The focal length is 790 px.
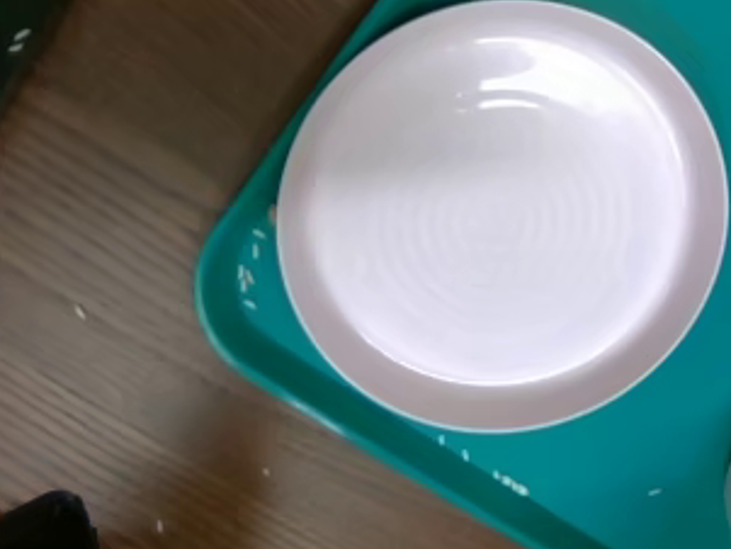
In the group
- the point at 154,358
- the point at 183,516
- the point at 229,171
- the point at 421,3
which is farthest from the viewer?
the point at 183,516

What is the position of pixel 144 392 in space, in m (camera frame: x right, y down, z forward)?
(-0.098, 0.053, 0.374)

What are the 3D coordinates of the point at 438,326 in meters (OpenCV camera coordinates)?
(0.033, 0.023, 0.354)

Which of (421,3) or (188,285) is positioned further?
(188,285)

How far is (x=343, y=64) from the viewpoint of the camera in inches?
12.06

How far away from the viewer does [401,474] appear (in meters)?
0.39

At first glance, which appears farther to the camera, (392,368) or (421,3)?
(392,368)

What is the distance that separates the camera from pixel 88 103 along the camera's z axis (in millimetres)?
327

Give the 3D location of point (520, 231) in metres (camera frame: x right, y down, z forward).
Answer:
(0.068, -0.018, 0.336)

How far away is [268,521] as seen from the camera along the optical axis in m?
0.40

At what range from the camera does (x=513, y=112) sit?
1.043ft

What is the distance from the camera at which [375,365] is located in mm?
354

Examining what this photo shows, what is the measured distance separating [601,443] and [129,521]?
23.1 centimetres

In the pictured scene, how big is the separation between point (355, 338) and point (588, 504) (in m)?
0.15

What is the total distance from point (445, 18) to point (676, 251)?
0.467 ft

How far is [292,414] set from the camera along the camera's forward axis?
14.83 inches

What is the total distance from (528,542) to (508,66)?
22.9cm

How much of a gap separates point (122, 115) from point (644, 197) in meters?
0.22

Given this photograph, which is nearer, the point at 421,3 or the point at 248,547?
the point at 421,3

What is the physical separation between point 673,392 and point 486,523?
0.364 feet

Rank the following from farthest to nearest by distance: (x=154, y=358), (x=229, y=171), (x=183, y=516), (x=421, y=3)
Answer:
(x=183, y=516) > (x=154, y=358) > (x=229, y=171) > (x=421, y=3)

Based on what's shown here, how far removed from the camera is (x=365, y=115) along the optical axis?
1.038ft

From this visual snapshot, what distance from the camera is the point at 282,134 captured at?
0.33 m
